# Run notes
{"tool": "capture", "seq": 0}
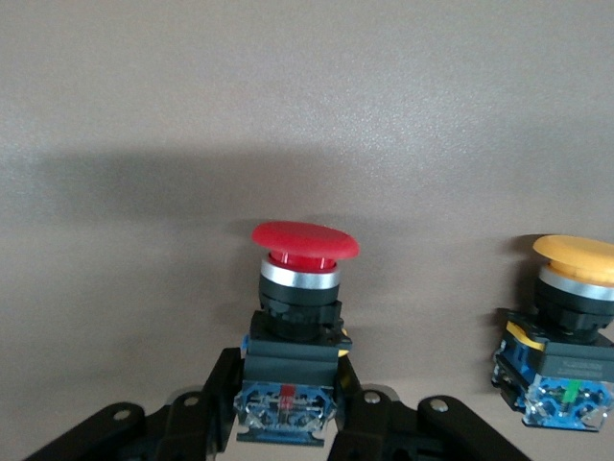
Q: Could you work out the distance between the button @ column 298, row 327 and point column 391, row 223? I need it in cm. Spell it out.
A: Six centimetres
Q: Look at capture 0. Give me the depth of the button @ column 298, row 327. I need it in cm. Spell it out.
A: Thirteen centimetres
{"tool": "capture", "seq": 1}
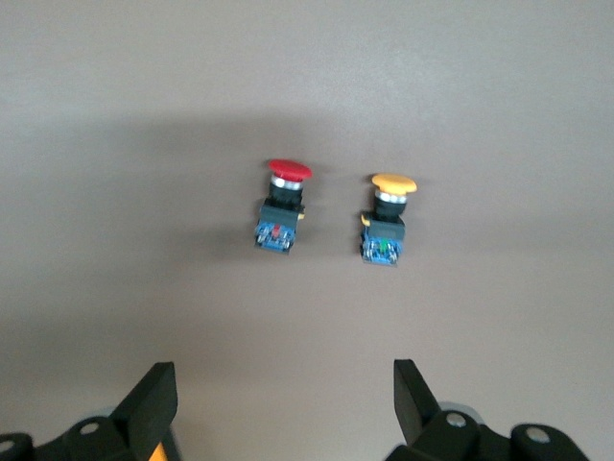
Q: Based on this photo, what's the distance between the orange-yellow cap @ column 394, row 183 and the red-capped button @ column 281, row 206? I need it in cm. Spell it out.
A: Ten centimetres
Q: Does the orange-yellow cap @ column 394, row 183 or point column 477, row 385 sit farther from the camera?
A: Point column 477, row 385
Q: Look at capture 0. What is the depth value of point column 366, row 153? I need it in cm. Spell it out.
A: Fifteen centimetres
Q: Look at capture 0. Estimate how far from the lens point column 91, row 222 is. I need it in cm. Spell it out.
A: Fifteen centimetres
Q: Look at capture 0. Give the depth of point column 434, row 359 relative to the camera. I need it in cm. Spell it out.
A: Seventeen centimetres
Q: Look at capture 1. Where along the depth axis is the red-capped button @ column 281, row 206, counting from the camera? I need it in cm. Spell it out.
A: Thirty-two centimetres
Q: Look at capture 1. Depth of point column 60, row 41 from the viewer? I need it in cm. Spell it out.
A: Thirty centimetres
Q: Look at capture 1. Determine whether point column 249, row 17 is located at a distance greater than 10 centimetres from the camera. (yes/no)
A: Yes
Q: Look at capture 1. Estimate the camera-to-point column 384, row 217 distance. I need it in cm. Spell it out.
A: Thirty-three centimetres
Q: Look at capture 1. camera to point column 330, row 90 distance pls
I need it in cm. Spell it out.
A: Thirty-two centimetres
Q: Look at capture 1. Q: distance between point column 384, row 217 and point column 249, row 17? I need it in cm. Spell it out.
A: Twenty centimetres
